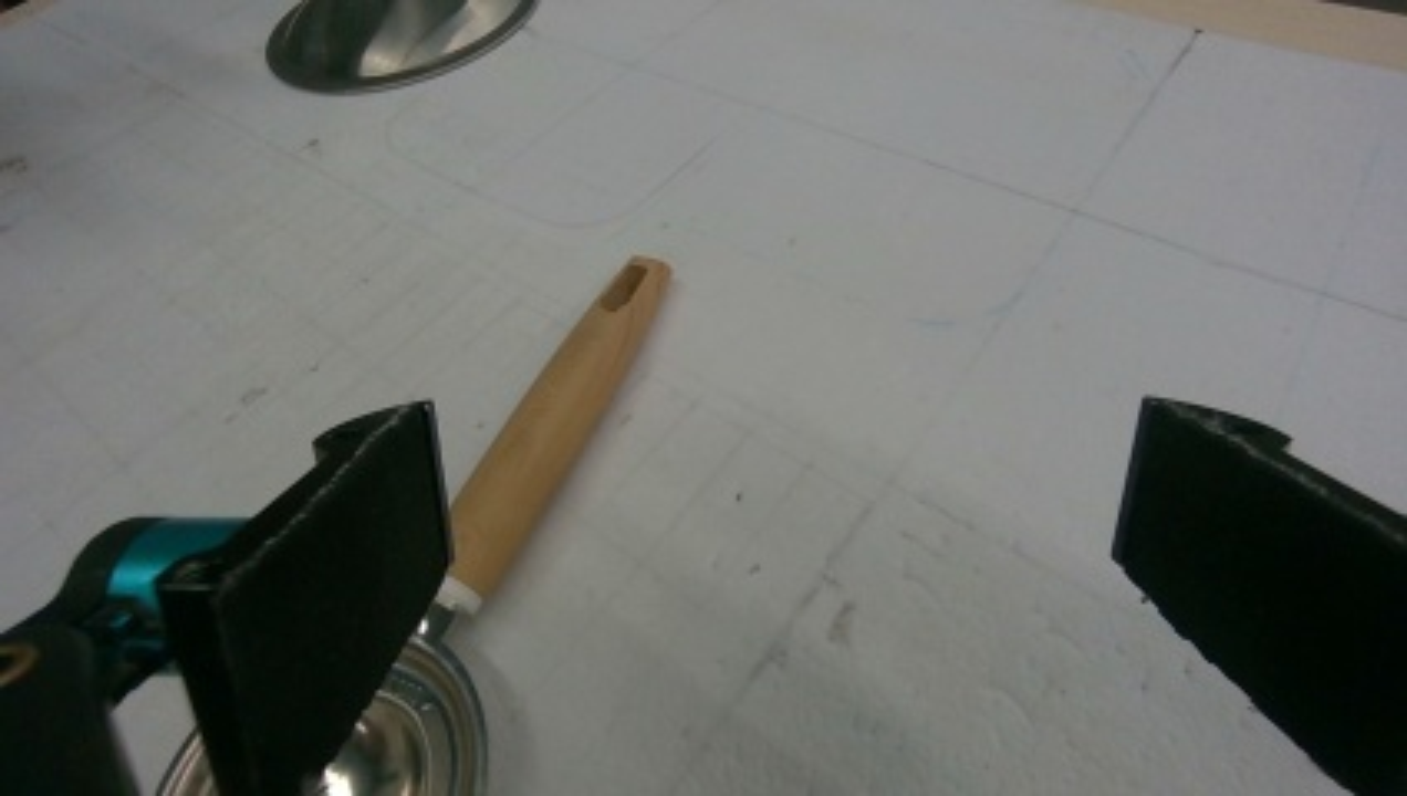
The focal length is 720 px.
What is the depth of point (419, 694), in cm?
15.9
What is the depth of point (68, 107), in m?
0.37
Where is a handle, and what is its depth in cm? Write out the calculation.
Location: (555, 412)
Edges: (514, 408), (582, 450)
Apparent size = sqrt((582 - 514)^2 + (450 - 408)^2) = 80 px
Real size: about 2.1 cm
Distance from the camera = focal length * real size / apparent size = 720 * 2.1 / 80 = 18.9 cm
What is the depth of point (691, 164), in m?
0.27
